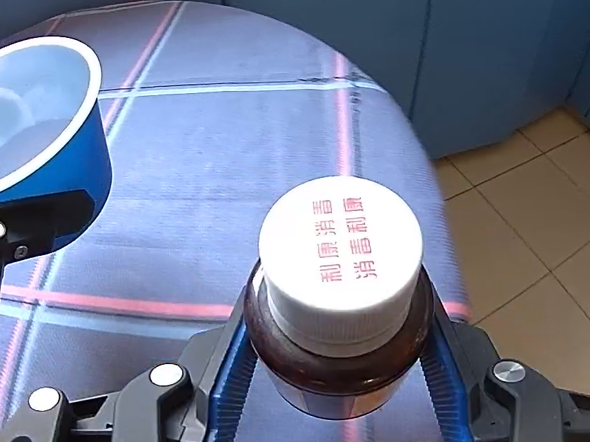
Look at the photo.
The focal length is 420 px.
- the white cap at column 339, row 245 breadth (metres): 0.027
